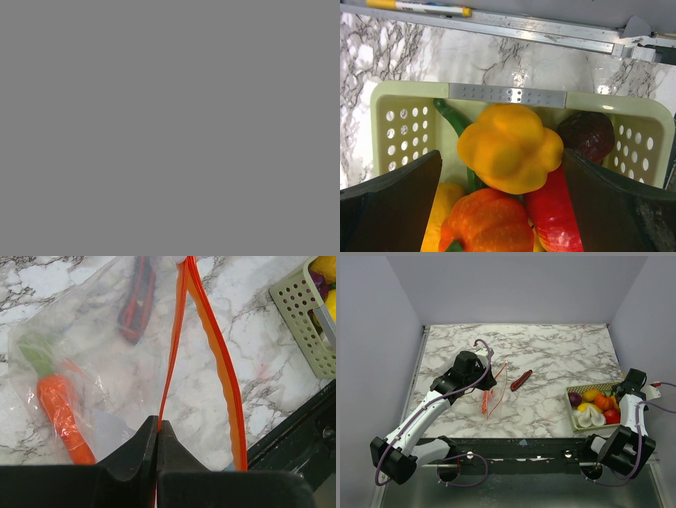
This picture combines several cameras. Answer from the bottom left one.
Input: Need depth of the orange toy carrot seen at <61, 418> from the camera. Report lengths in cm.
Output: 29.9 centimetres
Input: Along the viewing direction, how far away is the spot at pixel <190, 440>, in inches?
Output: 14.7 inches
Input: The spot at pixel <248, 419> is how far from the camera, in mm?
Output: 411 millimetres
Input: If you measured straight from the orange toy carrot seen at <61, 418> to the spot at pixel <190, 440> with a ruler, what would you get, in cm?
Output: 18.4 centimetres
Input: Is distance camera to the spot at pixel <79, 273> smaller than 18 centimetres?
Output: No
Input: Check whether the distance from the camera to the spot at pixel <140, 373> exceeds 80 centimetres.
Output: No
